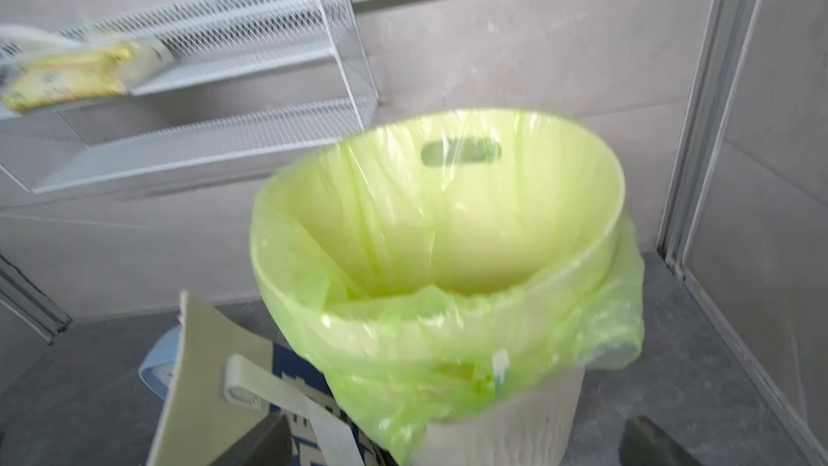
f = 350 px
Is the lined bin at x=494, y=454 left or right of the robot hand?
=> right
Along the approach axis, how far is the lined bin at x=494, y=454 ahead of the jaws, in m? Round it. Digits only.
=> 0.09
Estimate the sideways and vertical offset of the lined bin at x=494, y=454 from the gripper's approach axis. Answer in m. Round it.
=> right 0.02, down 0.15
